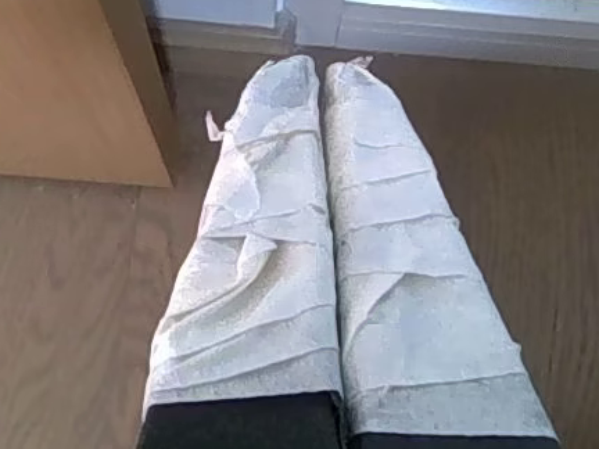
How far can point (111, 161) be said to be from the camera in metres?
0.626

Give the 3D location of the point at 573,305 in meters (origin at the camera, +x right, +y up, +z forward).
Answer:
(0.205, -0.059, 0.712)

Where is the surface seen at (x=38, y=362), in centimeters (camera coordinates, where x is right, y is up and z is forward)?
(-19.5, -10.1, 67.3)

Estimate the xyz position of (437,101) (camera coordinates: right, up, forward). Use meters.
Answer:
(0.110, 0.101, 0.738)

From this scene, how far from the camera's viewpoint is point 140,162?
62.2cm

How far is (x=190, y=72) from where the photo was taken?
0.723 meters

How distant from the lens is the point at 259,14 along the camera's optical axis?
65.3cm

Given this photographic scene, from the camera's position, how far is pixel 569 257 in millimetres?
720

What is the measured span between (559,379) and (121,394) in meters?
0.324

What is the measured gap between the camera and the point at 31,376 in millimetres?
670

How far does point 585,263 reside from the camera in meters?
0.719

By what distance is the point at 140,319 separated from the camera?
0.686 meters

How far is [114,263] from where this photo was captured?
692 millimetres
